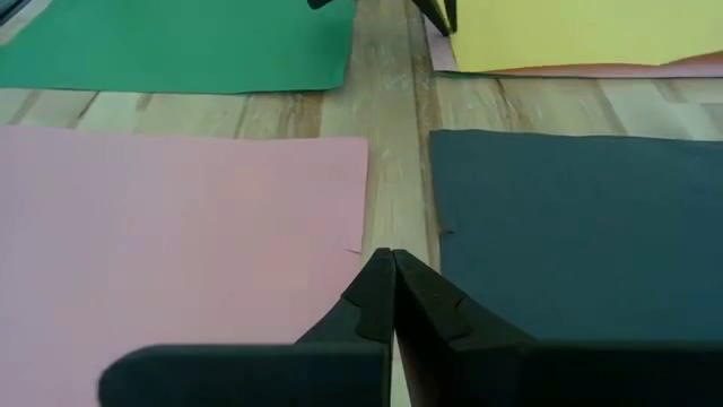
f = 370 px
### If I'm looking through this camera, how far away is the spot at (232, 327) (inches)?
approx. 7.1 in

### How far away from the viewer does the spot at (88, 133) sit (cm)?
approx. 26.2 cm

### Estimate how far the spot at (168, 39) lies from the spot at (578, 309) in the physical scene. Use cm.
approx. 38.4 cm

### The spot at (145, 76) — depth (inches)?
approx. 11.9 in

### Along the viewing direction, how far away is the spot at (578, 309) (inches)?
approx. 7.3 in

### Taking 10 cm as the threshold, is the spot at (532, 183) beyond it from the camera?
yep

